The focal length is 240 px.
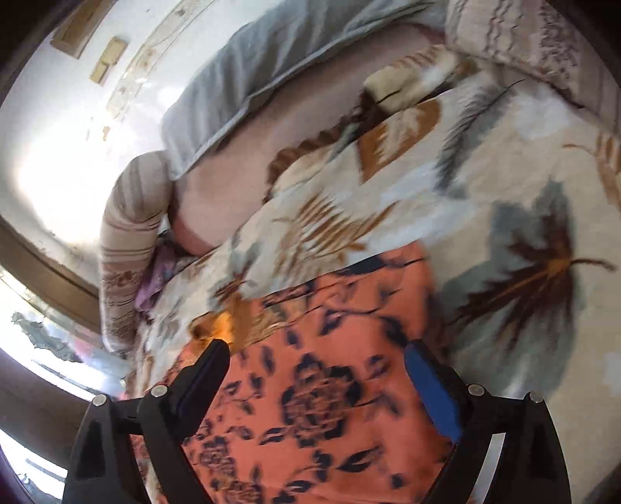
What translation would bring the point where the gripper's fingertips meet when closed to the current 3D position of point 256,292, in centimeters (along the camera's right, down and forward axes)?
(-6.6, -1.2, 13.7)

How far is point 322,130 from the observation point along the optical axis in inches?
12.18

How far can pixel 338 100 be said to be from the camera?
11.16 inches

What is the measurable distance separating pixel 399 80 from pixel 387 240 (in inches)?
9.92

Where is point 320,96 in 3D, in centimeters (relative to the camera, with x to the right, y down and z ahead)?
(1.0, -26.2, 29.1)

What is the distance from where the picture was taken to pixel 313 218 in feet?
0.863

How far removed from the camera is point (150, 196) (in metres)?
0.390

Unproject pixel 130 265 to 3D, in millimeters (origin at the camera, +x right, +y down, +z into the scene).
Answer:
(-433, -13, 444)

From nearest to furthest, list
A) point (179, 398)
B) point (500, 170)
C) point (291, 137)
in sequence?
point (179, 398) → point (500, 170) → point (291, 137)

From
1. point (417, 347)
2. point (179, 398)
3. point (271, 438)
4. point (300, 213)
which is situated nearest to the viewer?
point (179, 398)

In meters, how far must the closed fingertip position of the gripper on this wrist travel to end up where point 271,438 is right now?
0.101

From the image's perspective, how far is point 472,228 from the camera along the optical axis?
0.424ft

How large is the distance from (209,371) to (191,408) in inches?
0.81

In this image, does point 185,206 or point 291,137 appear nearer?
point 291,137

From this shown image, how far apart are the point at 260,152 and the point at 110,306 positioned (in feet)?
1.865

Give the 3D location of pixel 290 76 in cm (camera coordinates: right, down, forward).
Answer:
(-3.6, -30.1, 27.9)

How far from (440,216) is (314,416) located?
0.535 ft

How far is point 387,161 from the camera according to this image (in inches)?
8.70

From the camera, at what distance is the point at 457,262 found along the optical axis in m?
0.129

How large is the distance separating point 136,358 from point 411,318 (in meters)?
0.771

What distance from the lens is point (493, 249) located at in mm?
114

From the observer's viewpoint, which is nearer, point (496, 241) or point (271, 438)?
point (496, 241)

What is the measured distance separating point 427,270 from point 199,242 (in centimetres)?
49.1

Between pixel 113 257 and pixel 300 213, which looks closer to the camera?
pixel 300 213

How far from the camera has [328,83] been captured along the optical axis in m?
0.278

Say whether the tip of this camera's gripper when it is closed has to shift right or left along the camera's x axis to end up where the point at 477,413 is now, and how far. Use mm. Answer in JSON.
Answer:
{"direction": "right", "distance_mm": 53}

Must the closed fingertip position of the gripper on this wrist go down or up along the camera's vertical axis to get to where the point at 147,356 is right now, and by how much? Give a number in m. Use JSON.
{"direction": "down", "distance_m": 0.181}
